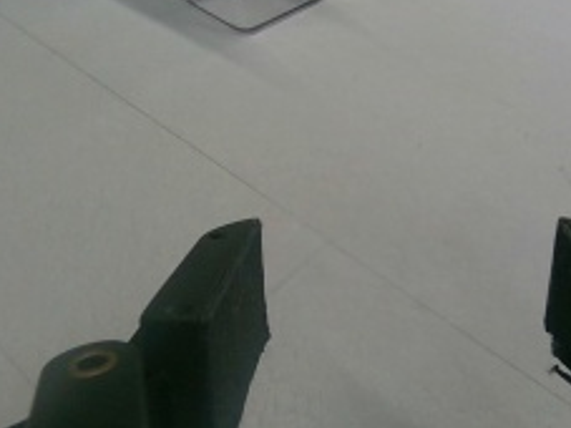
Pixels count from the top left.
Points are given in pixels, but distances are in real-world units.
The distance from the spot at column 333, row 328 to the spot at column 486, row 185 is 3.3 inches.
Of the spot at column 333, row 328 and the spot at column 436, row 169, the more distant from the viewpoint is the spot at column 436, row 169.
The camera is separated from the spot at column 96, row 114 by 9.4 inches.
The vector from the spot at column 343, row 414 to the spot at column 436, row 169 has a length of 4.1 inches.
